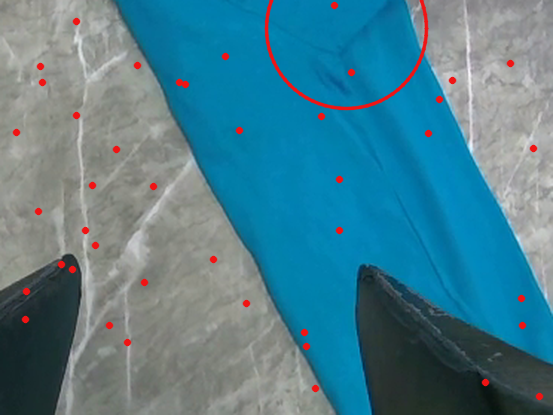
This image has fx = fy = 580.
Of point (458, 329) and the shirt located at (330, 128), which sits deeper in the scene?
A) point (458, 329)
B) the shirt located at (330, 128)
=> B)
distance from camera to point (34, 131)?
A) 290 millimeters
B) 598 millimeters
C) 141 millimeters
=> A)
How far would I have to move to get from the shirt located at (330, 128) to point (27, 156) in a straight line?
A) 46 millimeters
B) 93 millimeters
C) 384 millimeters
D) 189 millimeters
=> D)
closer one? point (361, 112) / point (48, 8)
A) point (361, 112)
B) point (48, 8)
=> B)
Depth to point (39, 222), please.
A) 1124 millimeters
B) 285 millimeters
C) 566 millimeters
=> B)
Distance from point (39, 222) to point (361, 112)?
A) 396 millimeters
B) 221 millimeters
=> B)
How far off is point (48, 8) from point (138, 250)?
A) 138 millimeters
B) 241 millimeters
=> A)
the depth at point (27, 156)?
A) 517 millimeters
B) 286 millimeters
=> B)
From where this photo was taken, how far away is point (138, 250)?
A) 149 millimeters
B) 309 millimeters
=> B)
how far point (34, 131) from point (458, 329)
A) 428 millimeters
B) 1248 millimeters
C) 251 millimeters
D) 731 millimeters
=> C)
